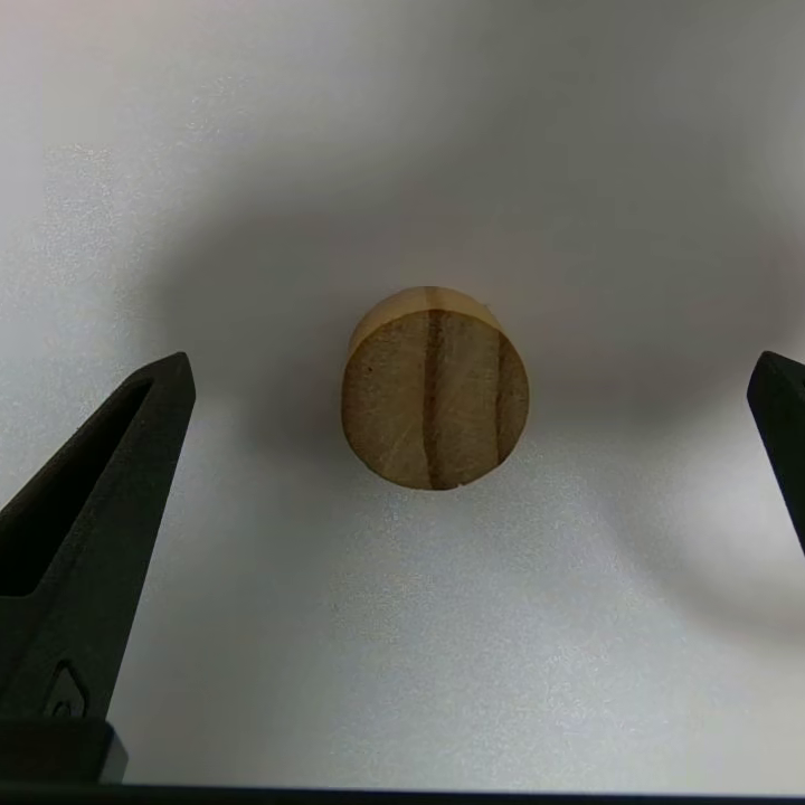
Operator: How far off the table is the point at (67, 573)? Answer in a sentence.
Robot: Its height is 6.8 cm.
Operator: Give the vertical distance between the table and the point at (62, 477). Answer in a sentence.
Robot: It's 5.4 cm up.
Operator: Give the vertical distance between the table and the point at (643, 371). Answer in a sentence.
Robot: Its height is 0.0 cm.
